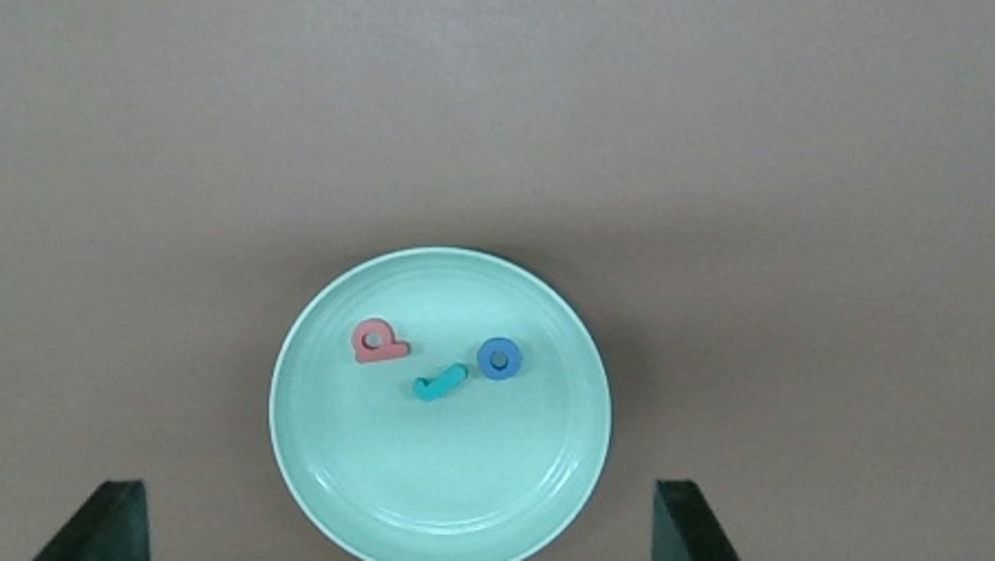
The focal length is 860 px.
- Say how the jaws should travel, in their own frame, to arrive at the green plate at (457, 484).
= 1.0 centimetres to the right, 15.6 centimetres down and 34.2 centimetres forward
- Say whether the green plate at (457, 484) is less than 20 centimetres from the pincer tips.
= no
